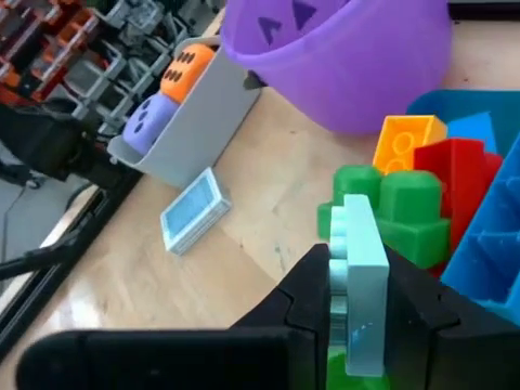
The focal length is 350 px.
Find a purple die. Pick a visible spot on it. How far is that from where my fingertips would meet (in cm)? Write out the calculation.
Where the fingertips would meet: at (347, 257), depth: about 10.9 cm
Purple die: at (152, 115), depth: about 43.7 cm
Ahead = object depth - fingertip depth = 43.7 - 10.9 = 32.8 cm
Right of the fingertips: about -21.2 cm
Down from the fingertips: about -12.2 cm
Straight-line distance = sqrt(ahead^2 + right^2 + down^2) = sqrt(32.8^2 + (-21.2)^2 + (-12.2)^2) = 40.9 cm
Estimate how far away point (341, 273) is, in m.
0.086
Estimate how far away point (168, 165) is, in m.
0.412
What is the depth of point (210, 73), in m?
0.415
